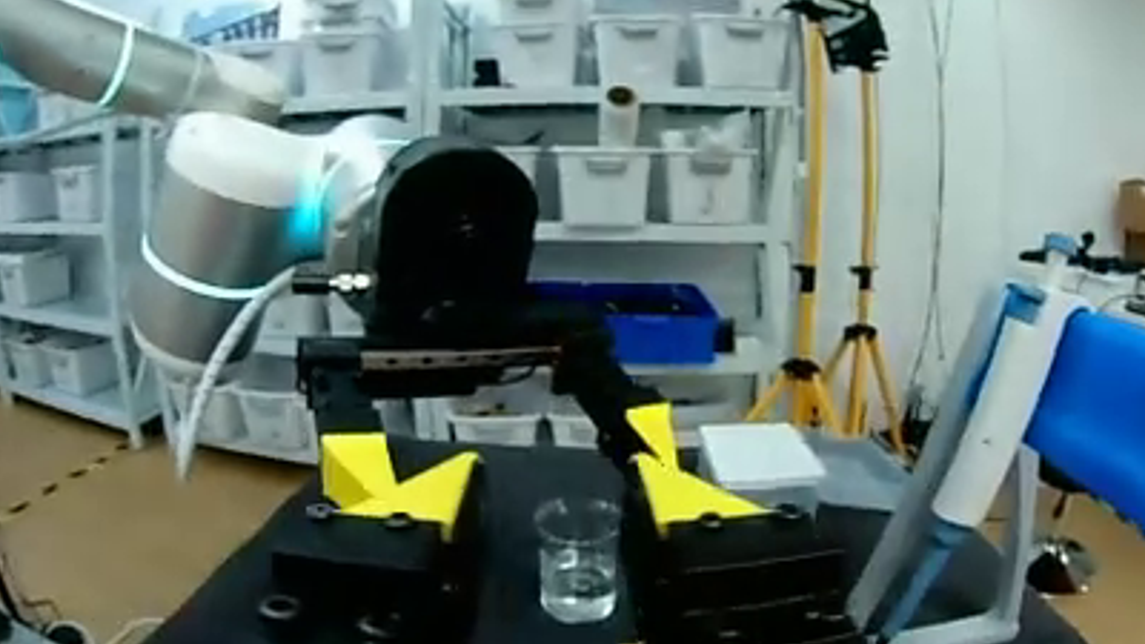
| estimated width of the white box at (599,181) | 0.8 feet. |
